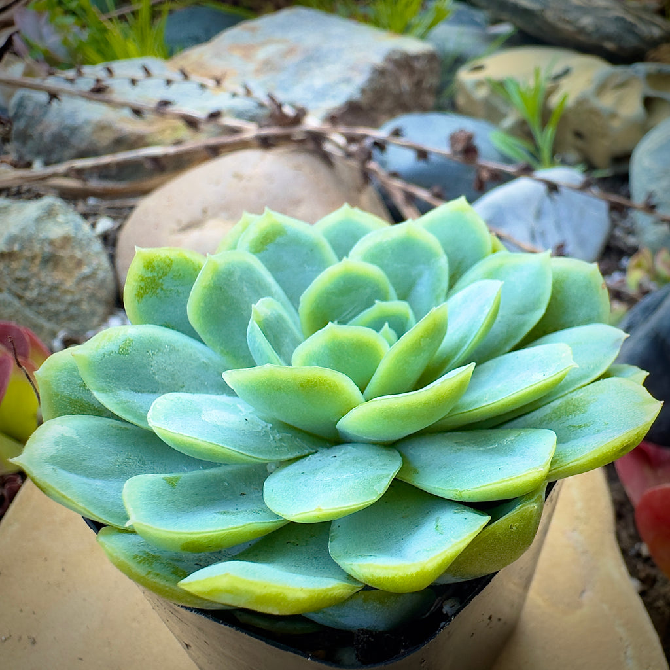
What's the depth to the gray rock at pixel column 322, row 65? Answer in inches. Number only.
20.4
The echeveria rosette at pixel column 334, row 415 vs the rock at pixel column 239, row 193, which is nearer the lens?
echeveria rosette
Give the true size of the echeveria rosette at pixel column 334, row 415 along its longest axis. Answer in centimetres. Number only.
11.7
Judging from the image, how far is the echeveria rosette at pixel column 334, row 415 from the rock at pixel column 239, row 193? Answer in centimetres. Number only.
19.3
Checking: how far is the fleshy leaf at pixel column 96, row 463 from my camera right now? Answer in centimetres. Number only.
17.4
